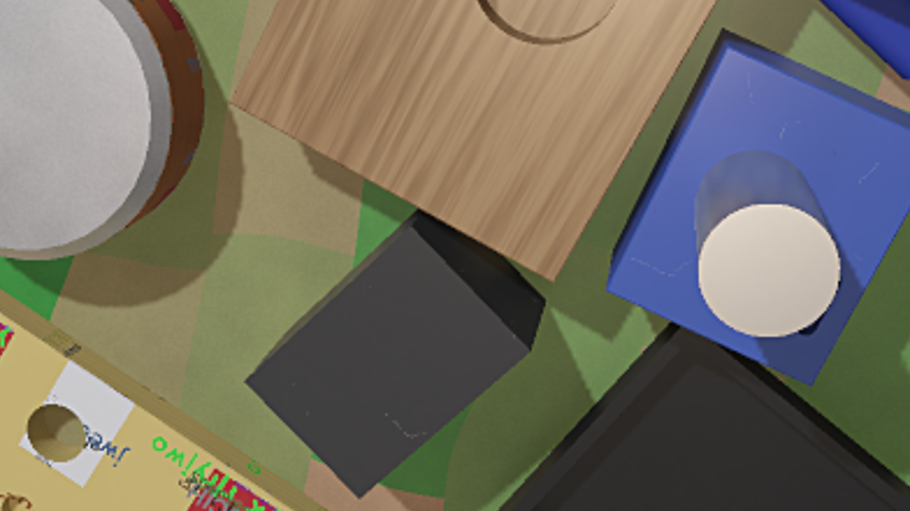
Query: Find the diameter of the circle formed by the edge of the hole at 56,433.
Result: 2 centimeters
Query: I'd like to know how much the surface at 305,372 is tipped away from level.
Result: 0 deg
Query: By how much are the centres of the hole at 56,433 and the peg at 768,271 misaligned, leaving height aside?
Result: 21 centimeters
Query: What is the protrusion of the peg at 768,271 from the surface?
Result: 6 centimeters
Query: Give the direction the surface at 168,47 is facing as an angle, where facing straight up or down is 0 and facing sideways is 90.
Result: 89 deg
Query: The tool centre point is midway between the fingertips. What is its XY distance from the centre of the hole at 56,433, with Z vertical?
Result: 18 centimeters
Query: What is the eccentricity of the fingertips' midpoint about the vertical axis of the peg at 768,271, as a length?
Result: 4 centimeters
